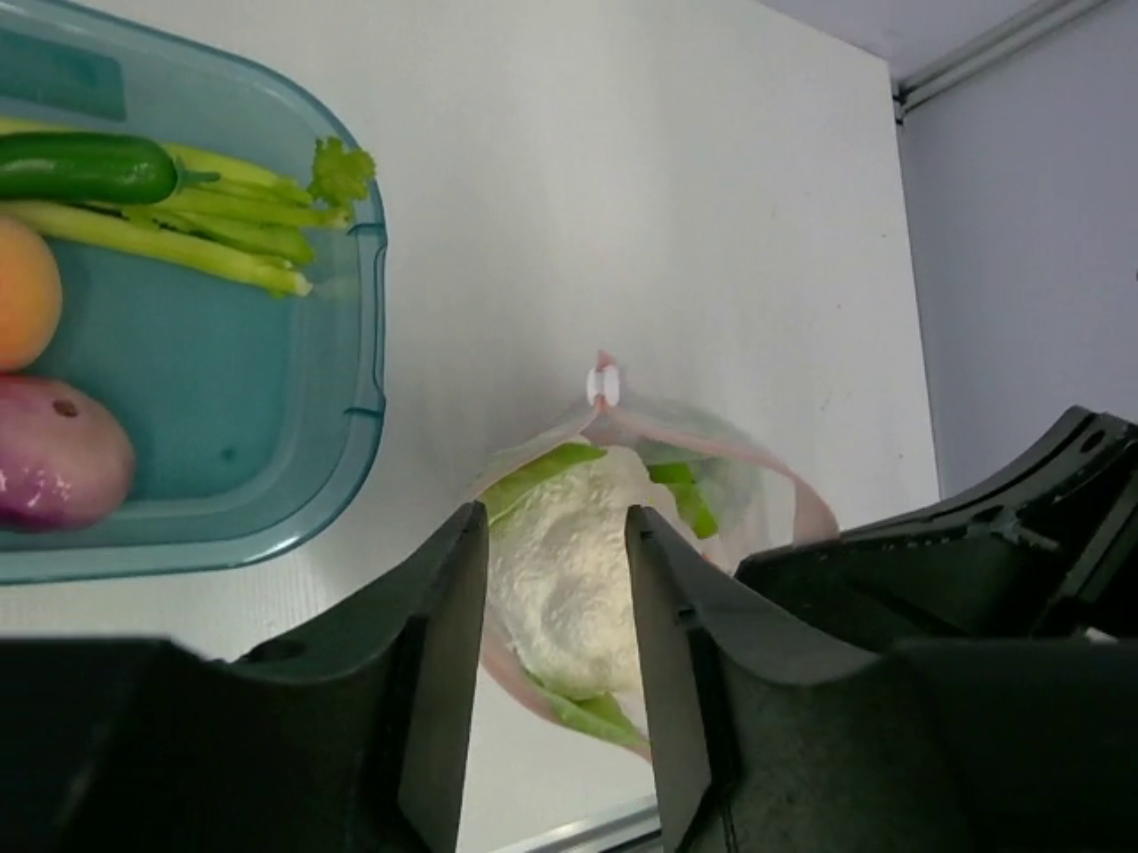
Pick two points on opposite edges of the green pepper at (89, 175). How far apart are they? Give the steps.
Physical size ≈ 3.2 cm
Endpoints: (89, 200), (91, 131)
Size in the image = √((91 - 89)² + (200 - 131)²) = 69 px
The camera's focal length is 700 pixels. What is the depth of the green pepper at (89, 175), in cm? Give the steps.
Depth = focal length · physical size / size in the image = 700 · 3.2 / 69 = 32.5 cm
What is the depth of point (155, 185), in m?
0.339
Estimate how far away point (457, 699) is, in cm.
10.7
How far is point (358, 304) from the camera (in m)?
0.359
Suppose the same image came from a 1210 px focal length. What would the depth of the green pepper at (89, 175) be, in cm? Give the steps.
Depth = focal length · physical size / size in the image = 1210 · 3.2 / 69 = 56.1 cm
